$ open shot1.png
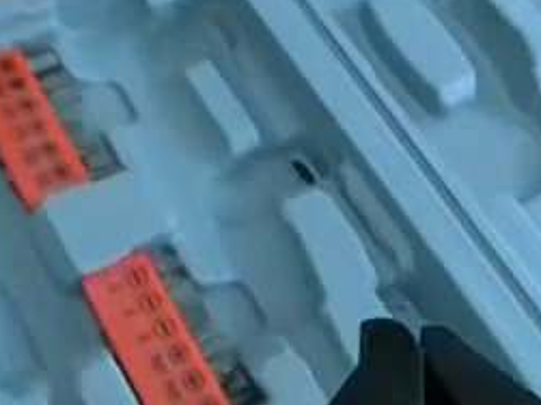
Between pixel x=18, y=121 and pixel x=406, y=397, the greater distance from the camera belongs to pixel x=18, y=121.
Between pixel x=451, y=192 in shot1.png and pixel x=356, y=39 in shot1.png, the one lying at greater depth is pixel x=356, y=39 in shot1.png.
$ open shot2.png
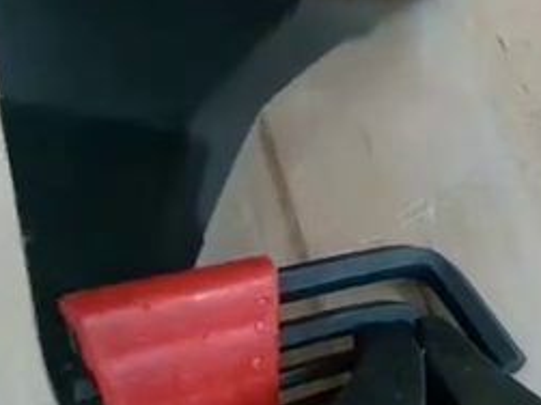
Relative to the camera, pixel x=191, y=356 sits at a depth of four inches.
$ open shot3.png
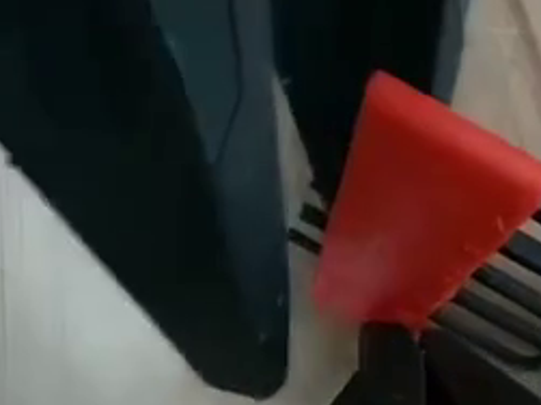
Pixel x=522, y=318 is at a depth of four inches.
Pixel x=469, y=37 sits five inches from the camera.
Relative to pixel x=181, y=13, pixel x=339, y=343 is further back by two inches.
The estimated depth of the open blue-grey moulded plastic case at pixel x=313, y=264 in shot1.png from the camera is seven inches.
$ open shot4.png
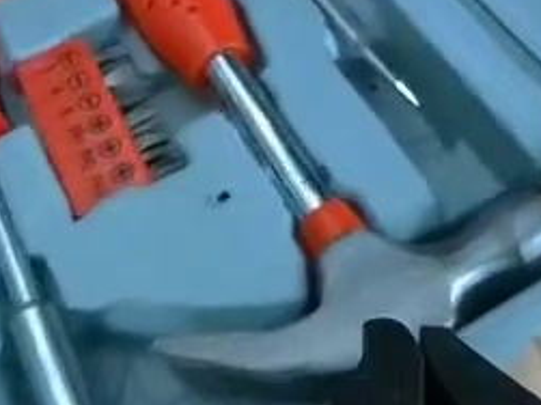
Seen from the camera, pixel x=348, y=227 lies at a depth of five inches.
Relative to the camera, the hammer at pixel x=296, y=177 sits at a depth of six inches.
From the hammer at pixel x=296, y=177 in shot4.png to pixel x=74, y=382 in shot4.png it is two inches.
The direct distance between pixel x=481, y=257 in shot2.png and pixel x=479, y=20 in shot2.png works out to two inches.
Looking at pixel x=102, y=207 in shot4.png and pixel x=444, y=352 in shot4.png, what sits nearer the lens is pixel x=444, y=352 in shot4.png.
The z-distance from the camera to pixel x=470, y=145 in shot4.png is six inches.
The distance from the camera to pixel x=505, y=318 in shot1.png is seven inches.
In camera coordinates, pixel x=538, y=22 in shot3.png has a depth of five inches.
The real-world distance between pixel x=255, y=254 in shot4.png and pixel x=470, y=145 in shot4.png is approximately two inches.
